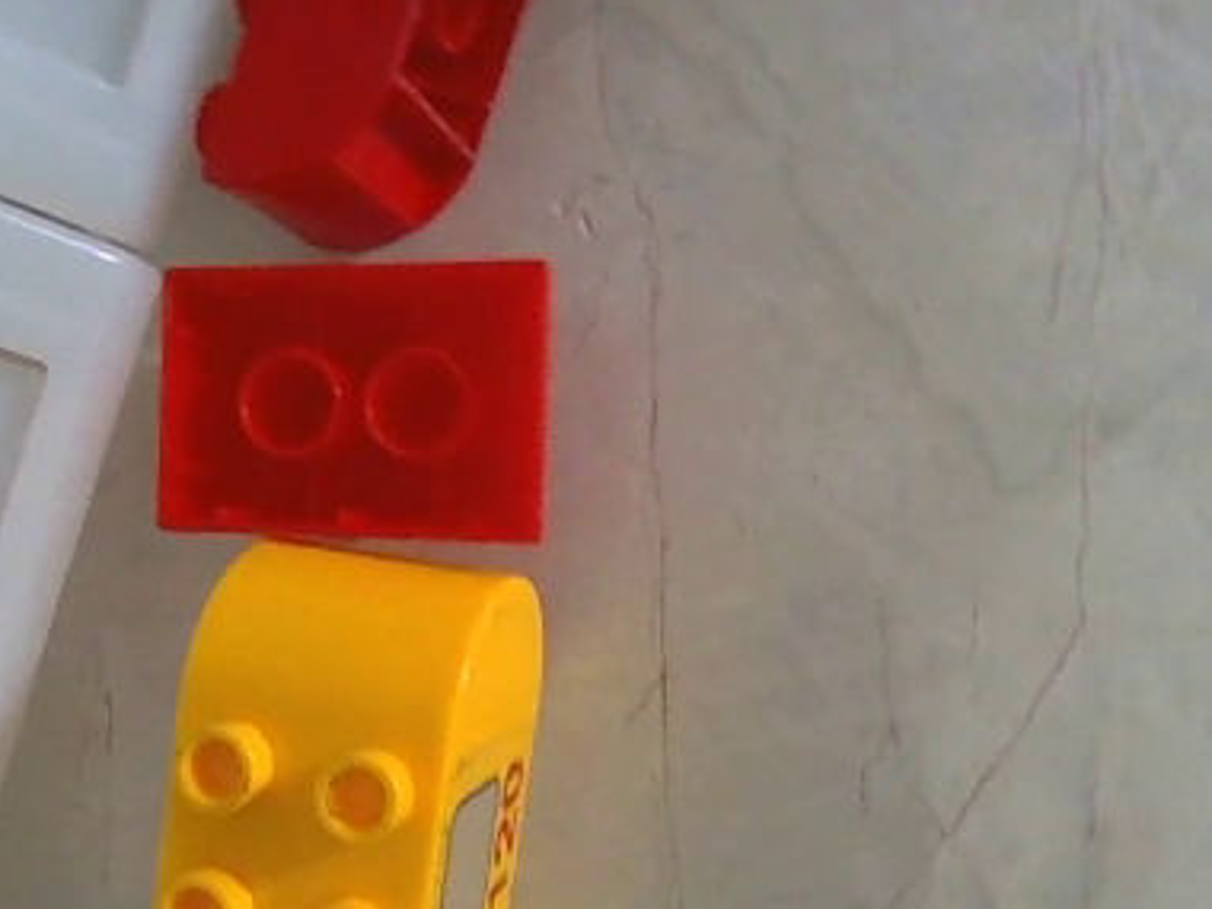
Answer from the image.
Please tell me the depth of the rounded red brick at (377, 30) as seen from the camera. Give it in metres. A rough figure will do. 0.13
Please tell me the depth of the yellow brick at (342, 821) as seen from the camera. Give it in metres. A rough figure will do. 0.13
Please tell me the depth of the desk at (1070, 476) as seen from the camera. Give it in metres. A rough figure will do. 0.15
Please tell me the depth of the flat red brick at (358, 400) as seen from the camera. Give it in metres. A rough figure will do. 0.15
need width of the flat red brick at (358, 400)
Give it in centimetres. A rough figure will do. 3
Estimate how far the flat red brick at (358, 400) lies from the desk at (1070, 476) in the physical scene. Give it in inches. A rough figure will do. 3
